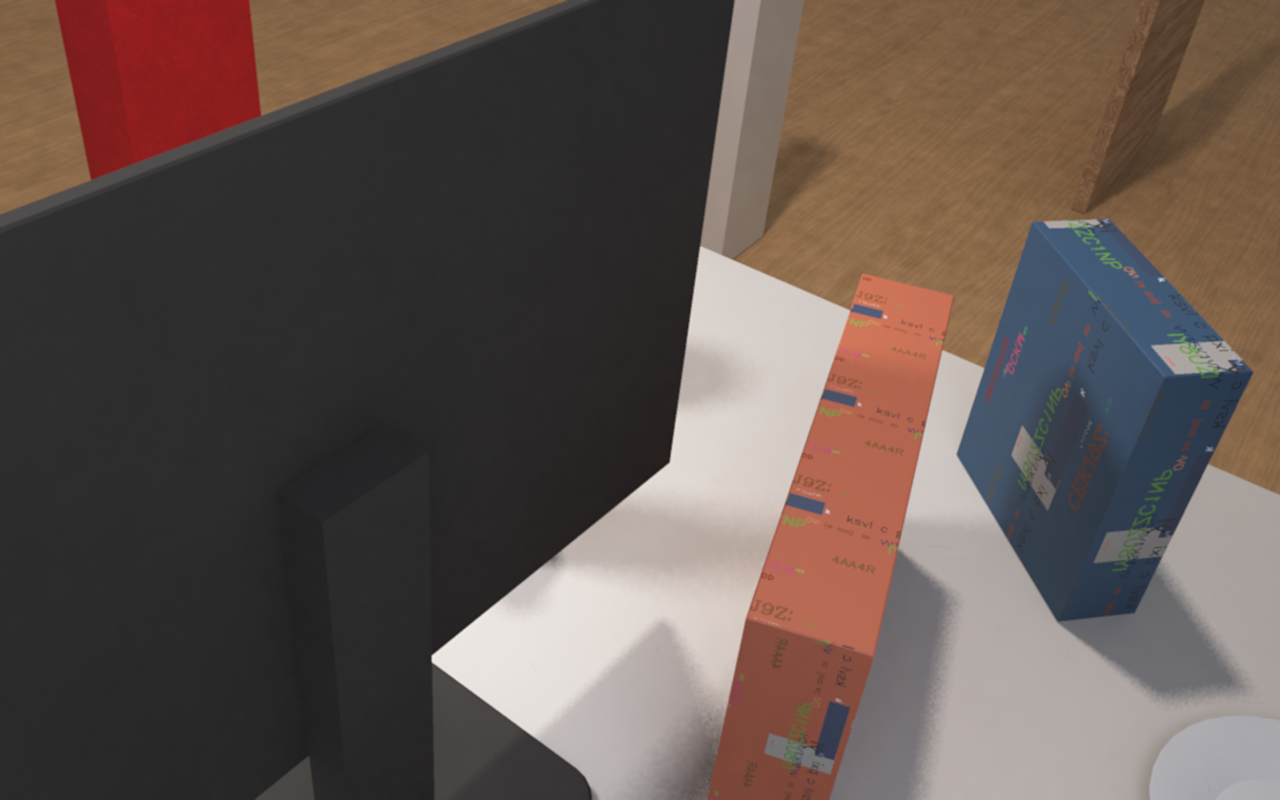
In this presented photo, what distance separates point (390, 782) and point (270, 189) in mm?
319

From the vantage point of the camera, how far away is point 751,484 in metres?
0.932

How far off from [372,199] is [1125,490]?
20.67 inches

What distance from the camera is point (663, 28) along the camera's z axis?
556mm

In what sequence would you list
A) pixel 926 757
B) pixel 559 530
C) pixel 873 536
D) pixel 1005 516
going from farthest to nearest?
pixel 1005 516, pixel 926 757, pixel 559 530, pixel 873 536

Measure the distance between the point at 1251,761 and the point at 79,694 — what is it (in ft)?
2.162

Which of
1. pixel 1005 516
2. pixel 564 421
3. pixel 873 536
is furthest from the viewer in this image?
pixel 1005 516

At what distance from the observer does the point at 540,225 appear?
548 mm

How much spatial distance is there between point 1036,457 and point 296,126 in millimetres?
606

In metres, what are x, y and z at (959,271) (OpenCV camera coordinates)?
(0.654, -0.263, 2.595)

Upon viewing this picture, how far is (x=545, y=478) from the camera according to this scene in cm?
65.4

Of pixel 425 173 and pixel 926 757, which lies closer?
pixel 425 173

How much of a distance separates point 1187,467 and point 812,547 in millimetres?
317

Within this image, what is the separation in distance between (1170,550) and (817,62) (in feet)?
8.667

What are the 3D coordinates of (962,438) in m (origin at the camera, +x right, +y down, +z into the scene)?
(0.246, 0.029, 0.968)

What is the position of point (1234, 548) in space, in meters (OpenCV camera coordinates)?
(0.433, 0.108, 0.925)

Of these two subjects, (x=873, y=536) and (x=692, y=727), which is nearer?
(x=873, y=536)

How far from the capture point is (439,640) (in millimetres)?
640

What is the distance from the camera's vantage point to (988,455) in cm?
92.9

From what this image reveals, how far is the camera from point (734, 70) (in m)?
2.269

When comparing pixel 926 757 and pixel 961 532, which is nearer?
pixel 926 757

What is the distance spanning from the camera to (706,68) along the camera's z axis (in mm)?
601

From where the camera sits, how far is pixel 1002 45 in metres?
3.570
